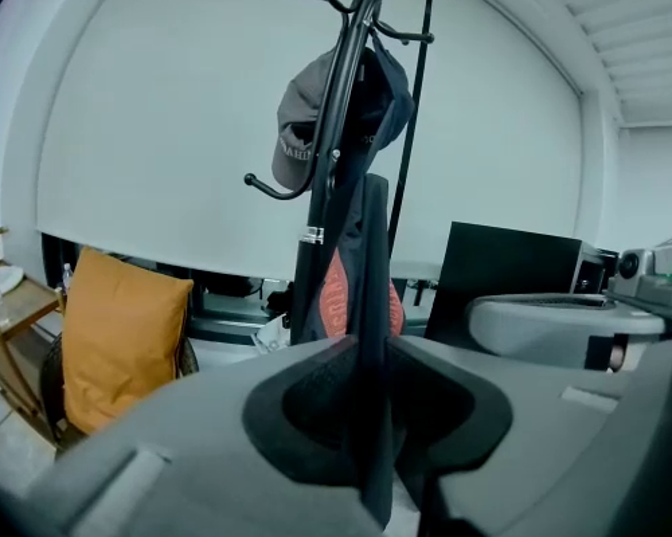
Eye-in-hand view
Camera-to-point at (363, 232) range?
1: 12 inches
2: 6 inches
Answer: 2
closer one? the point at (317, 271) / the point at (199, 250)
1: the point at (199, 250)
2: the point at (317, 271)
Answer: 2
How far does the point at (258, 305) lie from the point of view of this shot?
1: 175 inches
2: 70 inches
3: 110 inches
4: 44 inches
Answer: 4
